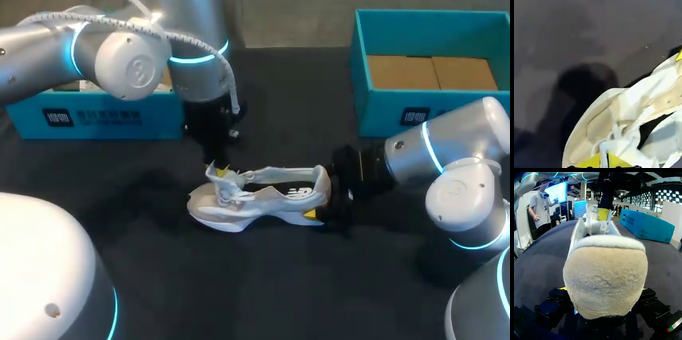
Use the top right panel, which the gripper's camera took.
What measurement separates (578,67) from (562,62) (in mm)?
26

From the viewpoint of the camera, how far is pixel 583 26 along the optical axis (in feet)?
0.66

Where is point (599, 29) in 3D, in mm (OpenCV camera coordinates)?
(2, -92, 204)

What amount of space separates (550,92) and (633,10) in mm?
208

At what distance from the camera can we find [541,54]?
7.56 inches

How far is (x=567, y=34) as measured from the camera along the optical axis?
0.20 m

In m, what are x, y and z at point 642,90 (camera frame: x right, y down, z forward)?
(0.050, 0.006, 0.142)

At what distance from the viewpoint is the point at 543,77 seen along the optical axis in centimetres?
18.9

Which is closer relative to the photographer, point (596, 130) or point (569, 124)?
point (596, 130)

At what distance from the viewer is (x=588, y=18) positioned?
0.20 m

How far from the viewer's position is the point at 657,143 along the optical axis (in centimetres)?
15.8

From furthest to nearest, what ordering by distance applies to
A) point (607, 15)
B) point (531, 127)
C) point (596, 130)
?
1. point (607, 15)
2. point (531, 127)
3. point (596, 130)

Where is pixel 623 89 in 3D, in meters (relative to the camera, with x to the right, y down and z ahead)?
(0.037, 0.008, 0.186)

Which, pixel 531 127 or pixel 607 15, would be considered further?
pixel 607 15

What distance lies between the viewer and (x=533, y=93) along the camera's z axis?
186 millimetres

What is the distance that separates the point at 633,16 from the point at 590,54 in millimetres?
111

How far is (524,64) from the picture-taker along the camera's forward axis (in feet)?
0.62

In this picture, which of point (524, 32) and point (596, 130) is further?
point (524, 32)

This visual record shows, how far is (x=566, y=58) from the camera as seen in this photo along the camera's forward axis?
0.641 feet

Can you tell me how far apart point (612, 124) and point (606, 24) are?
0.16m

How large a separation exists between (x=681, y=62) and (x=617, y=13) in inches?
5.64

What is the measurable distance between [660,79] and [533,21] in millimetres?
225

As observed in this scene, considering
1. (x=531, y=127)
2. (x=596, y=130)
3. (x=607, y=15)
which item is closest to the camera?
(x=596, y=130)
